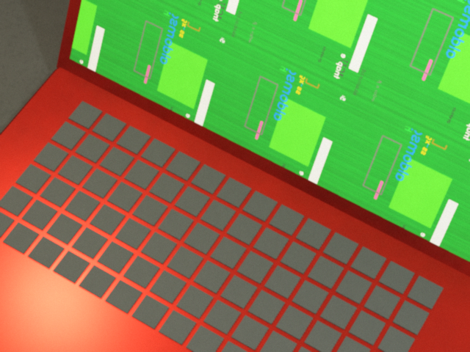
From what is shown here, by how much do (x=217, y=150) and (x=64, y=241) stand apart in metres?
0.11

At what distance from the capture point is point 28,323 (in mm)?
638

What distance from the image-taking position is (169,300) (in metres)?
0.64

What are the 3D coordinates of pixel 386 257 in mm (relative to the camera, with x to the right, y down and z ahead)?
(92, 50, 659)

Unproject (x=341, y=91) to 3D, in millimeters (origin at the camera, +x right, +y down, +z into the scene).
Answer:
(63, -50, 644)

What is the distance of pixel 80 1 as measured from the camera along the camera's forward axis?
0.71m

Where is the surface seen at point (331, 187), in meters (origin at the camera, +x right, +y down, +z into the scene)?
(0.060, 0.007, 0.672)

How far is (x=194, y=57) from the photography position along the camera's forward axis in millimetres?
682

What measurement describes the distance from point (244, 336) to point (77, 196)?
0.14 metres

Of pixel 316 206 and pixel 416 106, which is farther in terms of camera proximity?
pixel 316 206

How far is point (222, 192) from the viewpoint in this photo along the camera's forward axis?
68.2 cm

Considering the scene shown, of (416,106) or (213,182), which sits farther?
(213,182)

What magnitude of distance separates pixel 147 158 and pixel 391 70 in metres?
0.17

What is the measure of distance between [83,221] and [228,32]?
0.15 meters

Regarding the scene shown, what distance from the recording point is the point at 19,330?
63.5 centimetres

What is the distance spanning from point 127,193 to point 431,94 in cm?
19.8

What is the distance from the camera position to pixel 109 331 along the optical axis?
0.64m

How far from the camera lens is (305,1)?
24.90 inches

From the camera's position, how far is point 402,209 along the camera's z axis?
65.5 centimetres

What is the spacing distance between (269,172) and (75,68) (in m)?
0.15

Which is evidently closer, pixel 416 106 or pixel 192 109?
pixel 416 106
